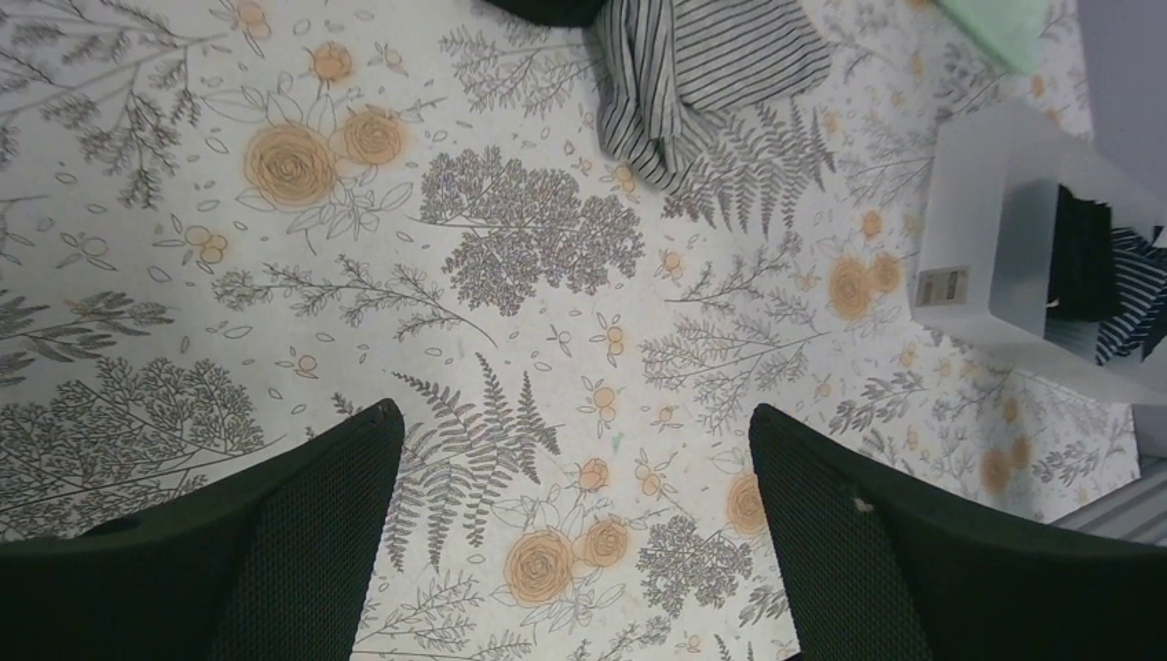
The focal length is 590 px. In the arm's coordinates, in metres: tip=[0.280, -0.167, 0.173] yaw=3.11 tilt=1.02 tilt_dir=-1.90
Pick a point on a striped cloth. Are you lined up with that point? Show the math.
Striped cloth: at (702, 55)
Where the gripper would land if lowered vertically: (439, 396)
Offset right in the image ≈ 0.142 m
Offset up in the image ≈ 0.200 m
Image right, in the arm's axes = (cos(yaw), sin(yaw)) = (cos(3.11), sin(3.11)) = (-1.000, 0.032)
Image up, in the arm's axes = (-sin(yaw), cos(yaw)) = (-0.032, -1.000)
Move = offset right × image right + offset up × image up = 0.142 × (-1.000, 0.032) + 0.200 × (-0.032, -1.000) = (-0.148, -0.195) m
New position = tip + move = (0.280, -0.167) + (-0.148, -0.195) = (0.132, -0.362) m
Distance to move = √((-0.148)² + (-0.195)²) = 0.245 m
Lined up (within 0.02 m)? 0.245 ≥ 0.02, so no
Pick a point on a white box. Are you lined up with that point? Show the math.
White box: at (1006, 154)
Where the gripper would land if lowered vertically: (439, 396)
Offset right in the image ≈ 0.385 m
Offset up in the image ≈ 0.171 m
Image right, in the arm's axes = (cos(yaw), sin(yaw)) = (cos(3.11), sin(3.11)) = (-1.000, 0.032)
Image up, in the arm's axes = (-sin(yaw), cos(yaw)) = (-0.032, -1.000)
Move = offset right × image right + offset up × image up = 0.385 × (-1.000, 0.032) + 0.171 × (-0.032, -1.000) = (-0.390, -0.159) m
New position = tip + move = (0.280, -0.167) + (-0.390, -0.159) = (-0.110, -0.326) m
Distance to move = √((-0.390)² + (-0.159)²) = 0.421 m
Lined up (within 0.02 m)? 0.421 ≥ 0.02, so no
